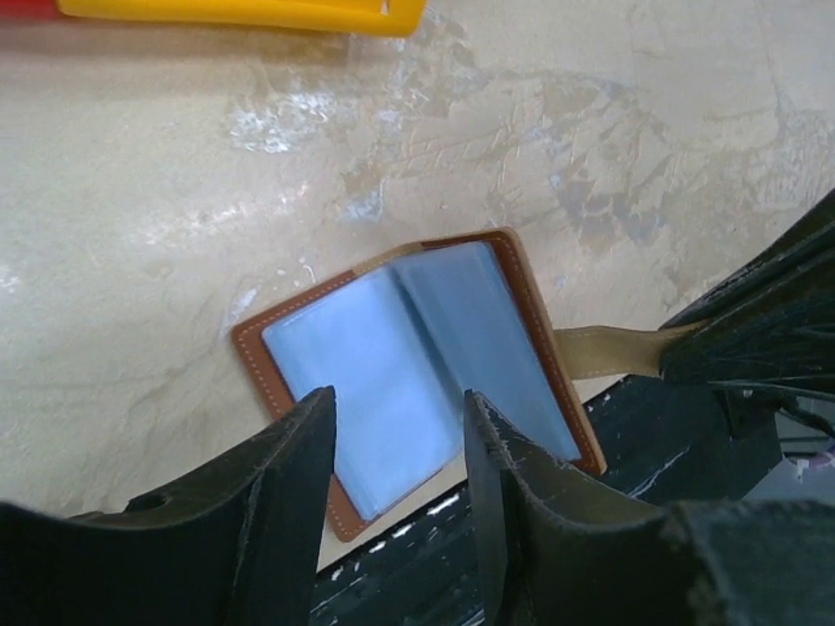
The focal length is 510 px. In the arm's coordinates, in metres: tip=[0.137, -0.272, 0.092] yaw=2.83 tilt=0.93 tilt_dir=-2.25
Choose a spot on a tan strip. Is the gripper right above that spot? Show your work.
Tan strip: pixel (595, 351)
Going straight down, the gripper lands at: (328, 375)
Error right in the image ≈ 0.070 m
Error up in the image ≈ 0.013 m
Image right, in the arm's axes = (cos(yaw), sin(yaw)) = (cos(2.83), sin(2.83)) = (-0.952, 0.307)
Image up, in the arm's axes = (-sin(yaw), cos(yaw)) = (-0.307, -0.952)
Move = error right × image right + error up × image up = 0.070 × (-0.952, 0.307) + 0.013 × (-0.307, -0.952) = (-0.071, 0.009) m
New position = tip + move = (0.137, -0.272) + (-0.071, 0.009) = (0.066, -0.263) m
Distance to move = √((-0.071)² + 0.009²) = 0.072 m
Lined up (within 0.02 m)? 0.072 ≥ 0.02, so no
